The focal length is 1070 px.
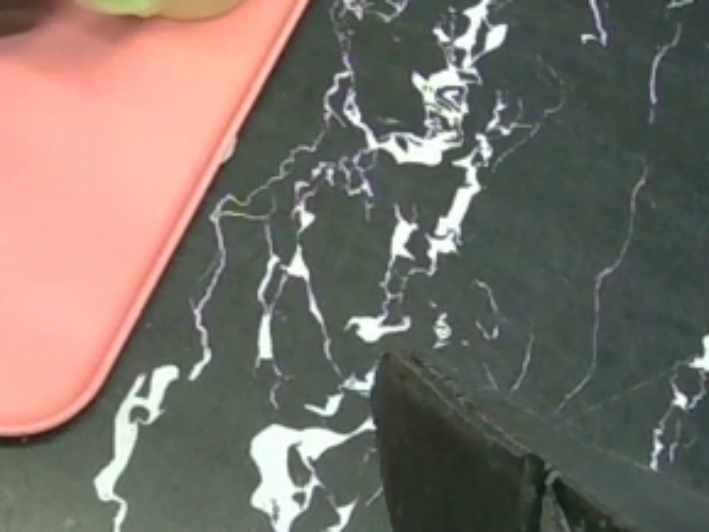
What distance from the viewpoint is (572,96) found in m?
0.458

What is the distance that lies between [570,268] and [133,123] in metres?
0.173

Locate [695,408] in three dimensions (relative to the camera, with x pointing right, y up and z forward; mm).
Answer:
(118, -51, 416)

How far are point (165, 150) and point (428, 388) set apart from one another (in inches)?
11.23

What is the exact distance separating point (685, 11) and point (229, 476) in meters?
0.287

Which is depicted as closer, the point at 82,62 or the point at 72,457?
the point at 72,457

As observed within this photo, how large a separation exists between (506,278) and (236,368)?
0.110 meters

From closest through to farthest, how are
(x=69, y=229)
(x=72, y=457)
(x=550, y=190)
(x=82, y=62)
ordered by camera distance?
1. (x=72, y=457)
2. (x=69, y=229)
3. (x=82, y=62)
4. (x=550, y=190)

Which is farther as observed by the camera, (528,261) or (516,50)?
(516,50)

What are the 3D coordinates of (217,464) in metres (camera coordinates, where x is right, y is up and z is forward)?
(-0.047, -0.067, 0.359)

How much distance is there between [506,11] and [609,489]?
39.3cm

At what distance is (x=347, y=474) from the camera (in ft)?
1.215

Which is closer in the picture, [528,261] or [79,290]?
[79,290]

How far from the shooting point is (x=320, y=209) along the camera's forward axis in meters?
0.408

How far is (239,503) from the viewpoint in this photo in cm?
35.7

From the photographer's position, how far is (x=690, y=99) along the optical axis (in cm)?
47.2

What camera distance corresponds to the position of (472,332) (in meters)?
0.404

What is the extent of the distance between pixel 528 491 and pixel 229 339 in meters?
0.284

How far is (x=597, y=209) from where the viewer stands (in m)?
0.439

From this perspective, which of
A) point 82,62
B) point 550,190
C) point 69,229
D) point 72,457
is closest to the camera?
point 72,457

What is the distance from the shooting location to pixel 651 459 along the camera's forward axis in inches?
15.85

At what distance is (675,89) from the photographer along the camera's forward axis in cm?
47.2

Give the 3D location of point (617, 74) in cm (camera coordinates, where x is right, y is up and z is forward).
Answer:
(10.4, 7.9, 46.8)
